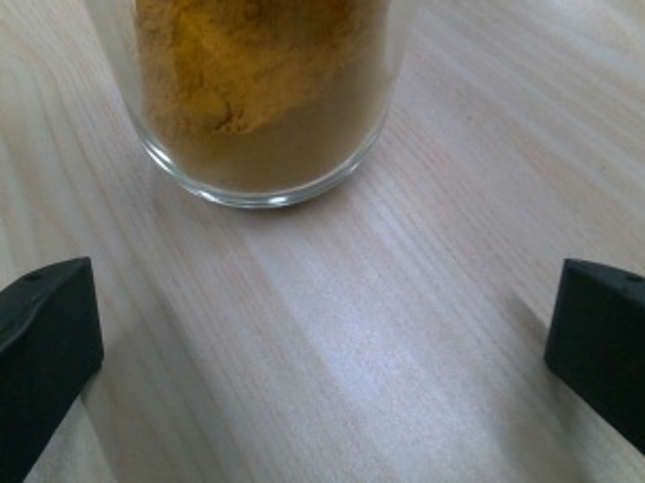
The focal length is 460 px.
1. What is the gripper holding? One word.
Nothing
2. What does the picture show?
A clear glass container of orange-yellow powder stands on a light wood-grain surface, with two black gripper fingers at the left and right edges.
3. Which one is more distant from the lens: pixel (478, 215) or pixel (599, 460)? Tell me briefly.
Pixel (478, 215) is more distant.
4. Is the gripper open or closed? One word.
Open
